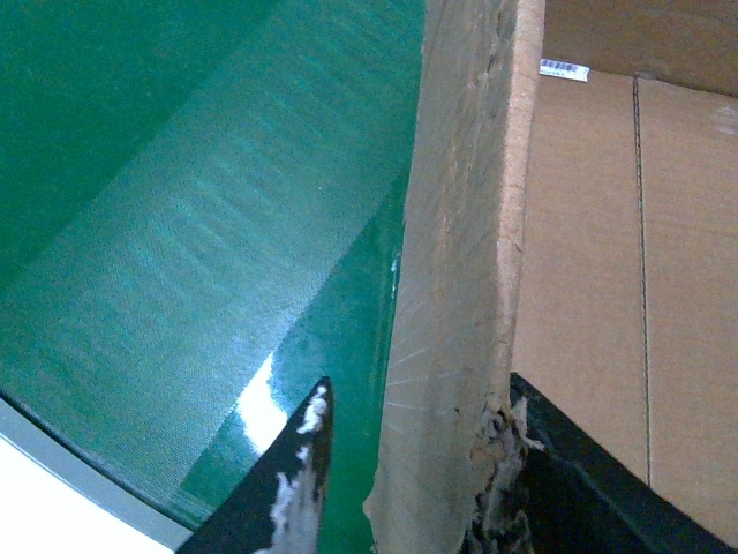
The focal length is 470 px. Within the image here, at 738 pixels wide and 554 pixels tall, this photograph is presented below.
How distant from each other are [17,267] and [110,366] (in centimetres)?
8.6

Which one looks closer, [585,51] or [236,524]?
[236,524]

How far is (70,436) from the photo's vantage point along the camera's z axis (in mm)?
257

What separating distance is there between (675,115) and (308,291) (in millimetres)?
289

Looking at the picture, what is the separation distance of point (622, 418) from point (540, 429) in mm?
224

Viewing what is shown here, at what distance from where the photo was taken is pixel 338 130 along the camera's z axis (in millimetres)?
320

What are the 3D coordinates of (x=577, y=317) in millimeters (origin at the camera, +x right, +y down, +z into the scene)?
(120, 19, 281)

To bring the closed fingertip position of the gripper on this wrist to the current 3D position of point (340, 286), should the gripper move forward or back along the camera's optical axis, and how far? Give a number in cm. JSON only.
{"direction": "forward", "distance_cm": 19.2}

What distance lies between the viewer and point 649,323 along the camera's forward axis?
0.285 m

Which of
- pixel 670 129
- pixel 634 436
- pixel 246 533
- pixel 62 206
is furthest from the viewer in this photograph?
pixel 670 129

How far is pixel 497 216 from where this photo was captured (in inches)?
3.25

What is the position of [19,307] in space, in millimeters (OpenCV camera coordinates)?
(-214, 12, 273)

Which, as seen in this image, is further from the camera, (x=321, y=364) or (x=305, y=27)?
(x=305, y=27)

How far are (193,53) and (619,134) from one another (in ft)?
1.005

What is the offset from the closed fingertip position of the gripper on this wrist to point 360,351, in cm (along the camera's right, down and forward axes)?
(-2.0, 1.6, 18.3)

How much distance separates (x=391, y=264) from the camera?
29.9 cm

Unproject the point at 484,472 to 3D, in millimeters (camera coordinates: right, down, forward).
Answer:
(16, 29, 72)

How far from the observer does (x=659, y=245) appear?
302 millimetres

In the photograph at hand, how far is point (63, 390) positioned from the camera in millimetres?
263

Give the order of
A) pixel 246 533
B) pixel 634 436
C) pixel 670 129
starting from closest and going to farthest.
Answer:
pixel 246 533
pixel 634 436
pixel 670 129

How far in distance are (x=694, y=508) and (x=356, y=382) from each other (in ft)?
0.657

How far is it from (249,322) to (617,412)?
223 mm

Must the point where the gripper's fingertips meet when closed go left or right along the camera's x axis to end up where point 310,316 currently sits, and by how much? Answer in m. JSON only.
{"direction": "left", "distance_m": 0.051}

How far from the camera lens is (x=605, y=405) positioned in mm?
267

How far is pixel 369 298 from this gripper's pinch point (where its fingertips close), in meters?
0.193

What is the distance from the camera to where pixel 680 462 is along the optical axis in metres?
0.261

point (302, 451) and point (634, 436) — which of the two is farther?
point (634, 436)
